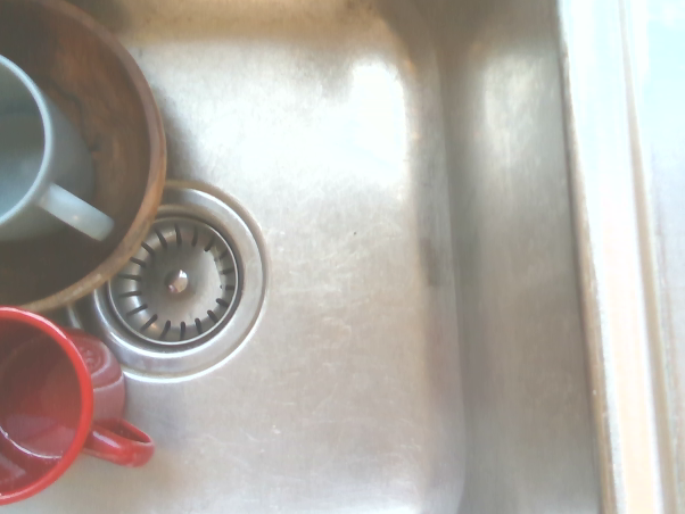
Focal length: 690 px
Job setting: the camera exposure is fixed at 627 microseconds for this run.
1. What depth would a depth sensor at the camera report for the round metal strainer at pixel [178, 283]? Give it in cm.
42.2
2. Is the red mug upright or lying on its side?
Tilted on its side
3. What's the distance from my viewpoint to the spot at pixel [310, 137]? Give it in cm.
42.3
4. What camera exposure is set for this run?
627 microseconds
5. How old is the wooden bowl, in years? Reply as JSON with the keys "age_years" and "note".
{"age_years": null, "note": "The photo can't show how old the bowl is."}
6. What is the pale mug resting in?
The pale mug is in the brown wooden bowl.
